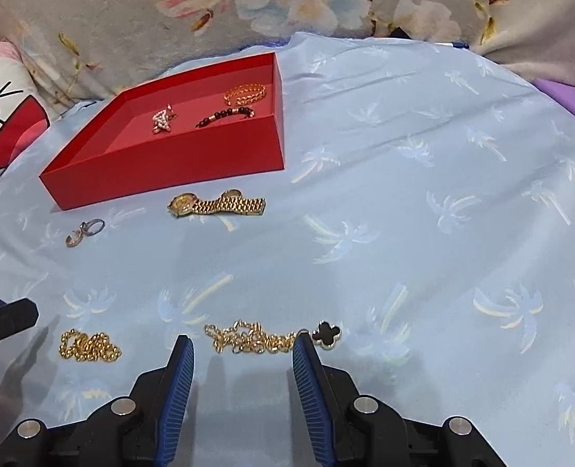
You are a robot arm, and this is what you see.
Comparing the point at (361, 391) with the point at (207, 87), the object at greater depth is the point at (207, 87).
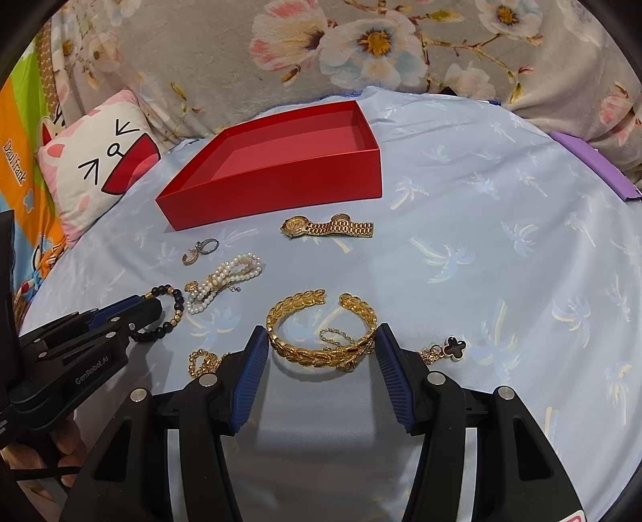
Comparing the point at (360, 282) with the point at (171, 214), the object at greater depth is the point at (171, 214).
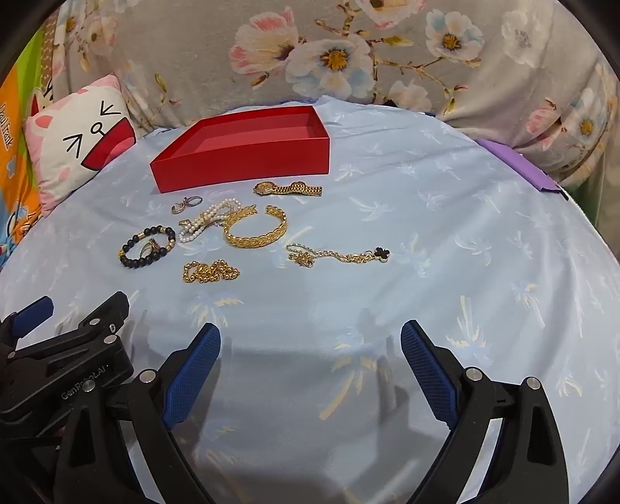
Comparing the point at (379, 265) with the point at (357, 449), the object at greater depth is the point at (379, 265).
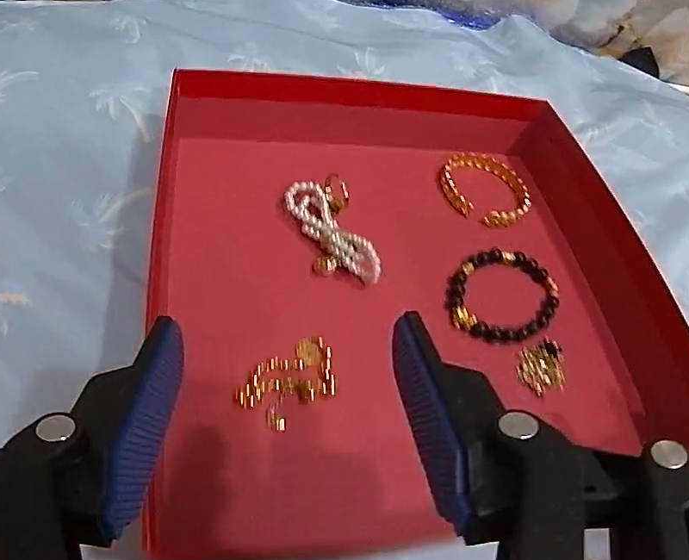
Comparing the point at (389, 331) with the point at (458, 391), the object at greater depth is the point at (389, 331).
